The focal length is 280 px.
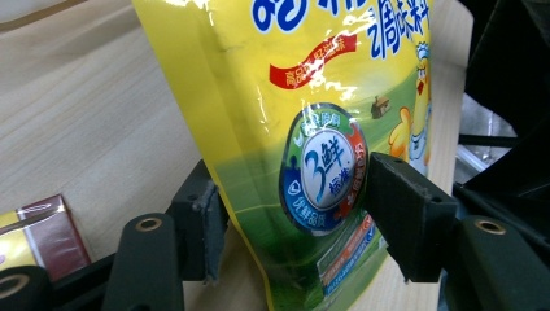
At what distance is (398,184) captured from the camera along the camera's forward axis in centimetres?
8.0

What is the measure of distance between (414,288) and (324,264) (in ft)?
0.306

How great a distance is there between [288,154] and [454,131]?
9.37 inches

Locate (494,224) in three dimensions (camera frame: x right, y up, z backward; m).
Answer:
(0.052, -0.016, -0.066)

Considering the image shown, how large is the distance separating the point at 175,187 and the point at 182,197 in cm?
6.7

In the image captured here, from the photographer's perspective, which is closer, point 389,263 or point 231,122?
point 231,122

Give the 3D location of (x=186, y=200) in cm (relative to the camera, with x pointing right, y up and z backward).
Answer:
(-2.2, -1.1, -6.9)

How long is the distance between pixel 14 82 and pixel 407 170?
0.548 feet

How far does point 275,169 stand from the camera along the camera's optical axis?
7.0cm

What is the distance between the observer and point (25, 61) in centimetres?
13.2

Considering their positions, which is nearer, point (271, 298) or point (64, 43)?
point (271, 298)

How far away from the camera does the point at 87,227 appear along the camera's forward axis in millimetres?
112

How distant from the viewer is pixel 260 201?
7.3 cm

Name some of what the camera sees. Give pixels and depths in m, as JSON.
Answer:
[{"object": "pouch", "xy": [311, 130], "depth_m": 0.076}]

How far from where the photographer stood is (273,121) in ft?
0.222

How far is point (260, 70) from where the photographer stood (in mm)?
64

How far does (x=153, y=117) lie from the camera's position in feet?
0.475
